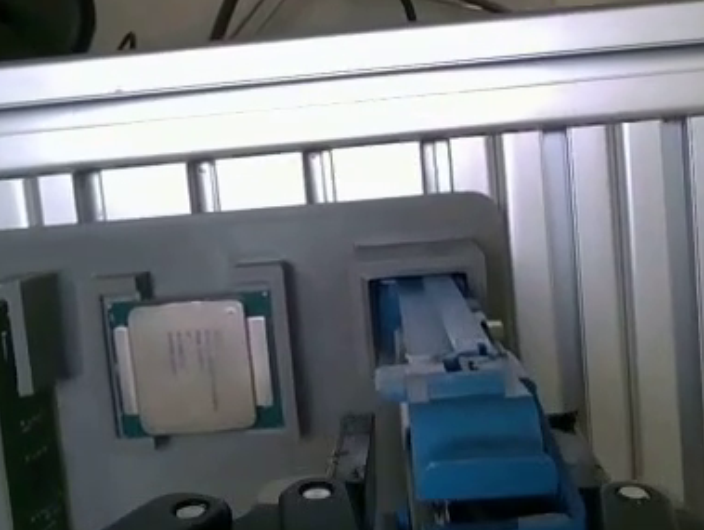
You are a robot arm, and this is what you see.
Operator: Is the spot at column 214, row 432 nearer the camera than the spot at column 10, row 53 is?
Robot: yes
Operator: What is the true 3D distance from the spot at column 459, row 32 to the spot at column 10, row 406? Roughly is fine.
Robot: 18 centimetres
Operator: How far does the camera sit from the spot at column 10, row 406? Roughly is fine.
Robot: 23 centimetres
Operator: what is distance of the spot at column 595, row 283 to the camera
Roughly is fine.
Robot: 24 centimetres
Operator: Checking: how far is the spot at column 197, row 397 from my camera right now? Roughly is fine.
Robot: 24 centimetres
